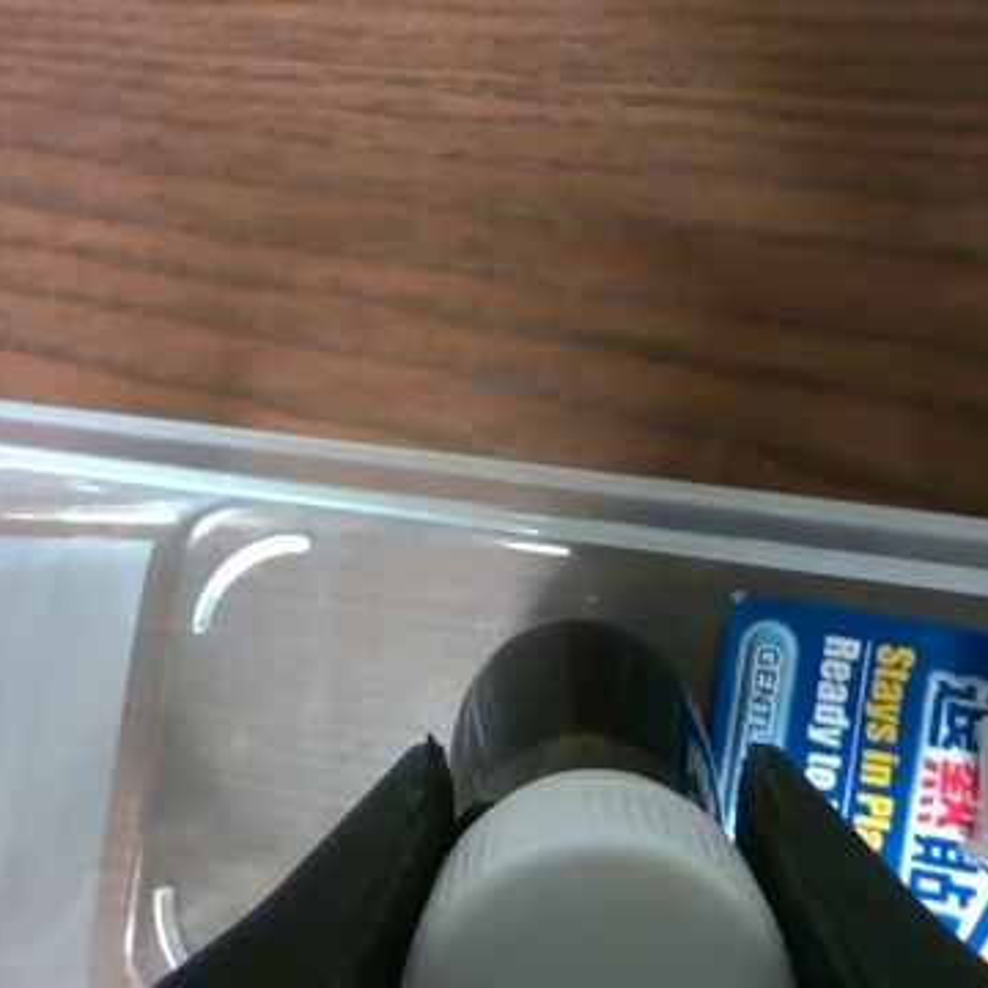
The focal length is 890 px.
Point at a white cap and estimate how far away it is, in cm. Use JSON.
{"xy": [594, 890], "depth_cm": 6.6}
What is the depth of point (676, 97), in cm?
18.4
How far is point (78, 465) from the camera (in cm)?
19.7
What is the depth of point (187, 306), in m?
0.196
